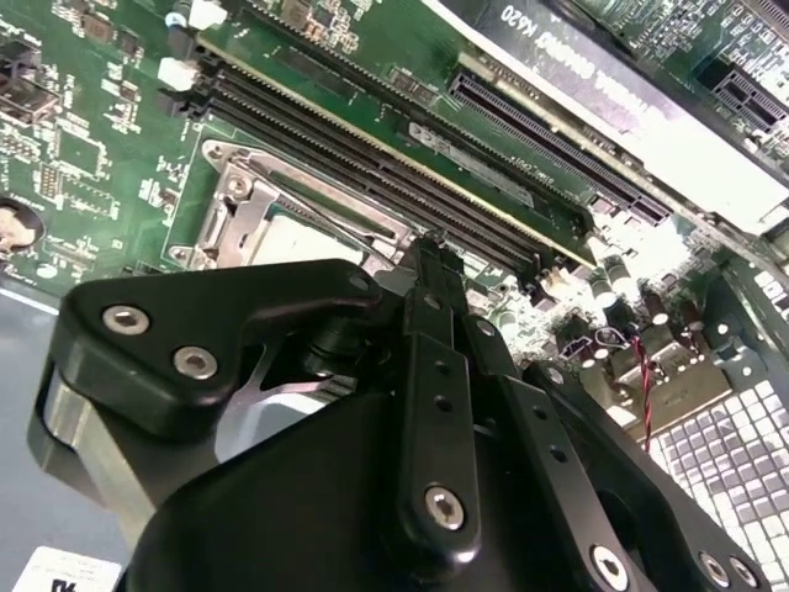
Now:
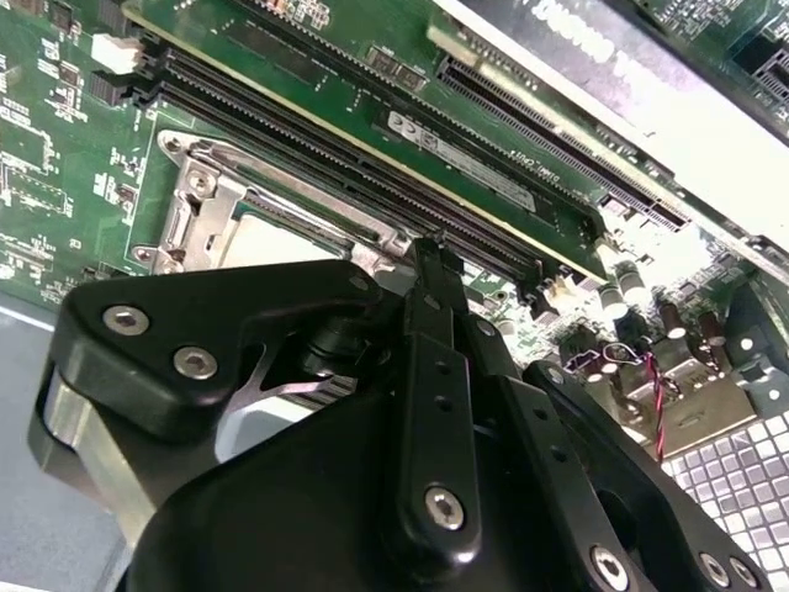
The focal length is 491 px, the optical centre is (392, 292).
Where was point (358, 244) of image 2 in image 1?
[376, 241]
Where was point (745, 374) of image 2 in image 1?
[721, 354]
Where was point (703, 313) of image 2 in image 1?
[683, 302]
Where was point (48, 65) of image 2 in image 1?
[111, 85]
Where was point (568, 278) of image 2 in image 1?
[563, 268]
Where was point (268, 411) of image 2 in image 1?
[285, 403]
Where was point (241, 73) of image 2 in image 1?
[288, 89]
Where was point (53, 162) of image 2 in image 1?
[105, 169]
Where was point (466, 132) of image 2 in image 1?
[473, 141]
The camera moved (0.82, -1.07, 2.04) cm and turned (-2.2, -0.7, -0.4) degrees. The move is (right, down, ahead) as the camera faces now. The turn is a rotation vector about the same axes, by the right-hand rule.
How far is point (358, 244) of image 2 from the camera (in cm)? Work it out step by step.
Match in image 1: (376, 241)
Lens distortion: small
With the camera's turn undone = (376, 241) rotated by (2.2, 0.7, 0.4) degrees = (382, 222)
Shift in x = 382 - 358 = 24 px
Pixels from centre = 382 - 392 = -10 px
Depth = (focal length * move right - pixels from centre * move ahead) / shift = (491 * 0.82 - (-10) * 2.04) / 24 = (402.62 - (-20.4)) / 24 = 423.02 / 24 = 17.6 cm
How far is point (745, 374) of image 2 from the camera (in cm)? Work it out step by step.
Match in image 1: (721, 354)
Lens distortion: small
With the camera's turn undone = (721, 354) rotated by (2.2, 0.7, 0.4) degrees = (728, 338)
Shift in y = 338 - 374 = -36 px
Pixels from centre = 338 - 292 = 46 px
Depth = (focal length * move down - pixels from centre * move ahead) / shift = (491 * (-1.07) - 46 * 2.04) / (-36) = (-525.37 - 93.84) / (-36) = -619.21 / (-36) = 17.2 cm
